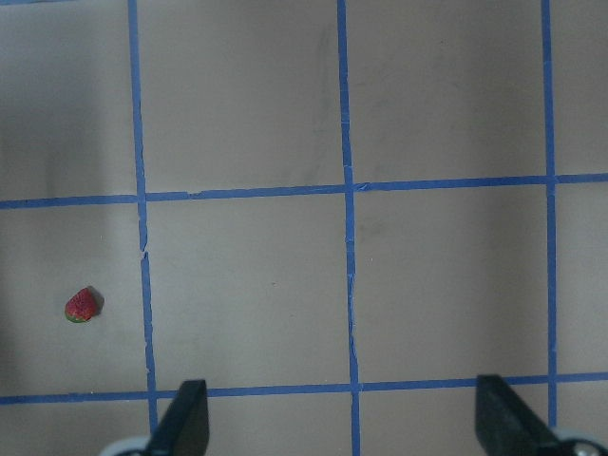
Report the distance the strawberry lies ahead of the fingertips along the gripper's heading.
~333 mm

Where does the strawberry sit laterally compared with the fingertips?
Left: 271 mm

